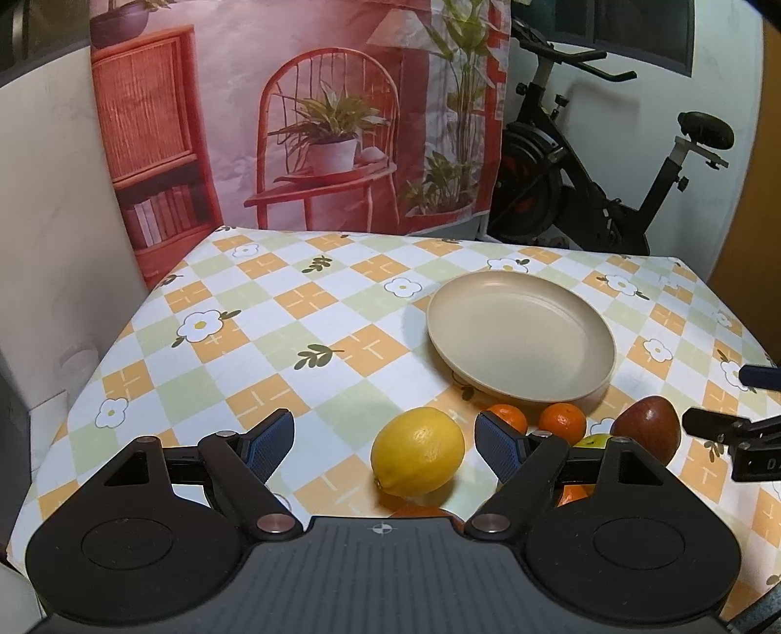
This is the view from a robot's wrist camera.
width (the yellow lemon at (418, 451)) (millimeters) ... 62
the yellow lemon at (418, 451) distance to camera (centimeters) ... 20.9
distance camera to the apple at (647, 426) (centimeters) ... 20.6
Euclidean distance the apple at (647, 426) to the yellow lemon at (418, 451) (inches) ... 6.7
